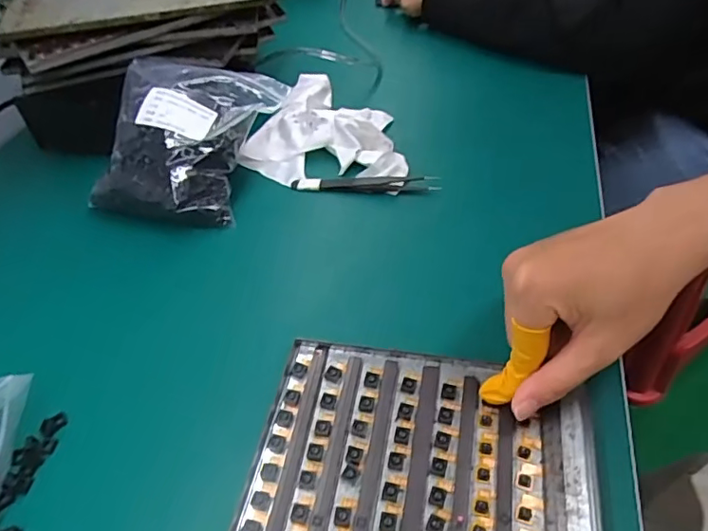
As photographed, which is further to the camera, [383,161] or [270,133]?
[270,133]

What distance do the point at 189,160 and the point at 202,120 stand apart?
0.145 ft

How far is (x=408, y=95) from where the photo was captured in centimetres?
60.2

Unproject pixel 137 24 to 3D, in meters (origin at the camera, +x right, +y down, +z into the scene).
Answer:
(-0.197, -0.219, 0.486)

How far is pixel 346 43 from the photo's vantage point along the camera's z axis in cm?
67.5

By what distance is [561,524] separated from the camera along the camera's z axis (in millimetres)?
264

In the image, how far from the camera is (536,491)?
27.6 cm

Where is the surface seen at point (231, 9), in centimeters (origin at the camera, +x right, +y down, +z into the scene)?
(-11.4, -23.7, 49.4)

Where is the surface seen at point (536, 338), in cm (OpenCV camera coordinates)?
(9.6, 3.8, 28.0)

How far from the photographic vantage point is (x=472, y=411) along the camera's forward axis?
0.311 m

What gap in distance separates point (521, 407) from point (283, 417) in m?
0.136

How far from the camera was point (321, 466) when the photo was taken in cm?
29.5

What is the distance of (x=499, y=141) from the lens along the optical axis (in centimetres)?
61.4

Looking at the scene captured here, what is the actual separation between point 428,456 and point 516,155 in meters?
0.430

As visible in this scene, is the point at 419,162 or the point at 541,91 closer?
the point at 541,91

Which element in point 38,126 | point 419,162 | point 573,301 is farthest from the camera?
point 419,162

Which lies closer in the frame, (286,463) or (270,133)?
(286,463)

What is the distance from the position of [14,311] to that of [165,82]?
0.820 feet

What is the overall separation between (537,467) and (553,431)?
23mm

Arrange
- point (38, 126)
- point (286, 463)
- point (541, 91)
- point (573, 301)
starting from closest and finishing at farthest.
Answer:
1. point (573, 301)
2. point (286, 463)
3. point (38, 126)
4. point (541, 91)

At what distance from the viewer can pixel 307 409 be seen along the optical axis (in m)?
0.321

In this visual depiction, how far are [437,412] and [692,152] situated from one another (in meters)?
0.601

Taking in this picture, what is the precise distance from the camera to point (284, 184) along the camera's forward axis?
47.6cm
